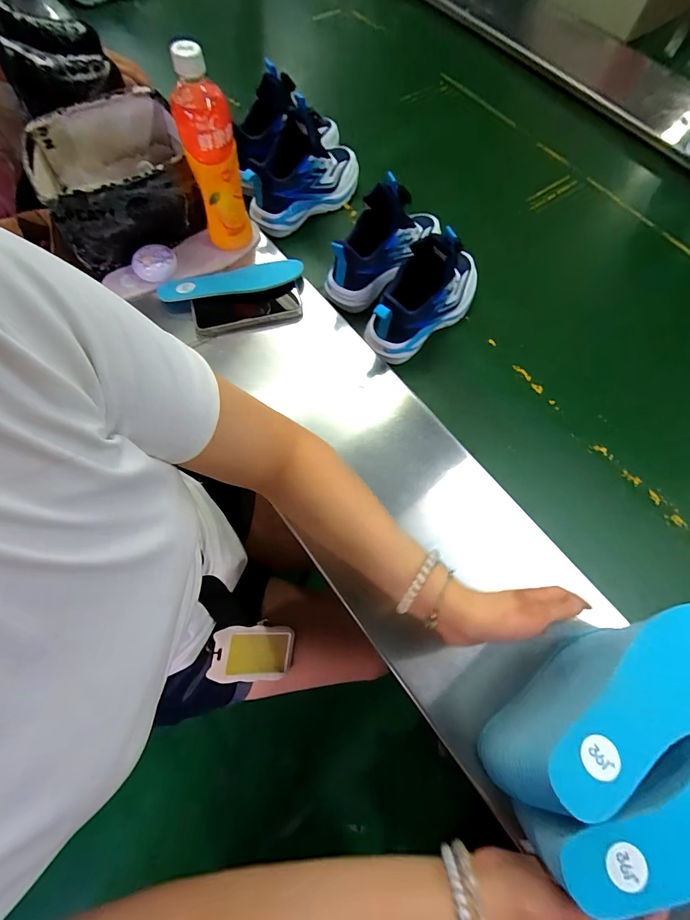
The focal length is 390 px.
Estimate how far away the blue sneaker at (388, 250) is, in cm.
56.1
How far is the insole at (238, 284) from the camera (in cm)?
55.5
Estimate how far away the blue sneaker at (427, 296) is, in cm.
53.6
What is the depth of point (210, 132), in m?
0.473
